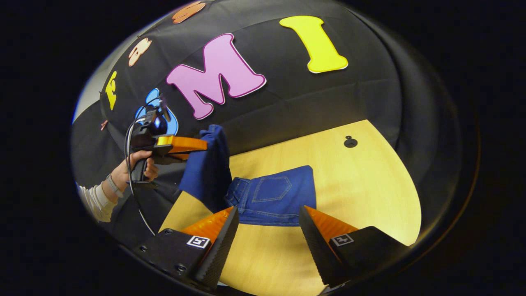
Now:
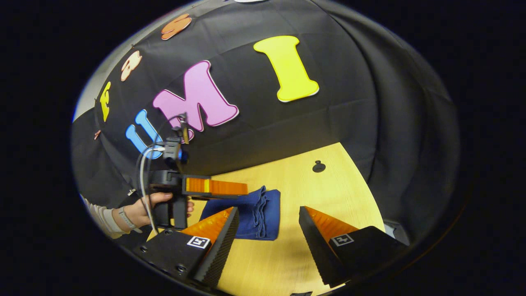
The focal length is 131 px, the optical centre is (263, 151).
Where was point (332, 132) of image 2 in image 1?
[360, 109]
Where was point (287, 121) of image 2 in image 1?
[317, 93]
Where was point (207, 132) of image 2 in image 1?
[229, 104]
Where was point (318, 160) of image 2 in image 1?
[348, 135]
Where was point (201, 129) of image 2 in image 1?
[222, 101]
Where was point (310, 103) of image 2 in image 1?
[339, 77]
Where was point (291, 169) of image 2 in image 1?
[322, 145]
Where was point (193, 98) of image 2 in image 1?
[214, 70]
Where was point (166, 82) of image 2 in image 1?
[182, 57]
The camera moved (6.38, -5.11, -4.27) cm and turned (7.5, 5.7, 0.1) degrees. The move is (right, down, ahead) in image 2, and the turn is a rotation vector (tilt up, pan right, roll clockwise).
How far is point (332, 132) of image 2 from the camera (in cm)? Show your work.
Match in image 1: (360, 109)
Lens distortion: too large to triangulate
Depth ≈ 53.2 cm
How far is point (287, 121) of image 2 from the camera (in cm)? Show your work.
Match in image 1: (317, 93)
Lens distortion: too large to triangulate
Depth ≈ 51.2 cm
